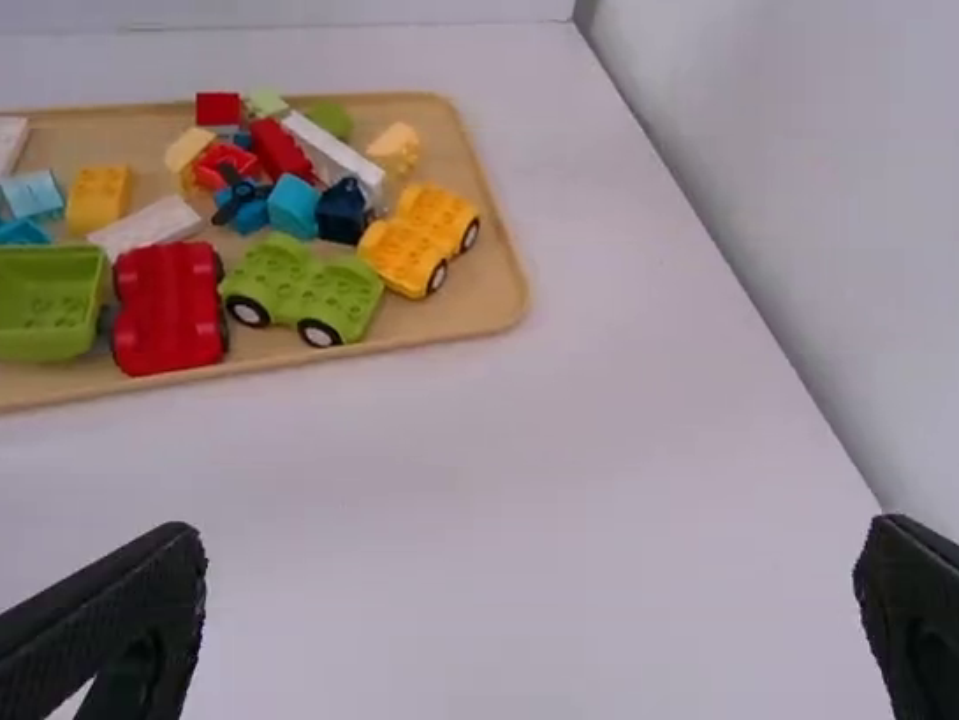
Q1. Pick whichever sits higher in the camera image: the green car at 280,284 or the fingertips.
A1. The green car at 280,284 is higher in the camera image.

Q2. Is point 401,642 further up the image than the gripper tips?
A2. No.

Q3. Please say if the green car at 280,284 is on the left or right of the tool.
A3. From the hand's current position, the green car at 280,284 is to the left.

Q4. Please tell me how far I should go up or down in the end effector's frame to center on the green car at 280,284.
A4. The gripper's vertical error to the green car at 280,284, expressed in its own frame, is 10.9 cm down.

